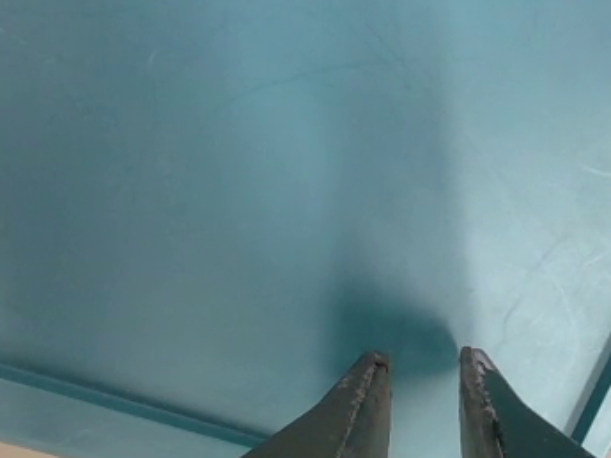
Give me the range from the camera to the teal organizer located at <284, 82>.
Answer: 5.5 in.
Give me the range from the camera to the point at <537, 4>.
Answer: 5.4 in.
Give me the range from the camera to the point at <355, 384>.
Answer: 4.7 in.
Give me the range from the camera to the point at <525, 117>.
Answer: 5.6 in.
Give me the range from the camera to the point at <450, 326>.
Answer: 5.9 in.
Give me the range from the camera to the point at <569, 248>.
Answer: 5.8 in.
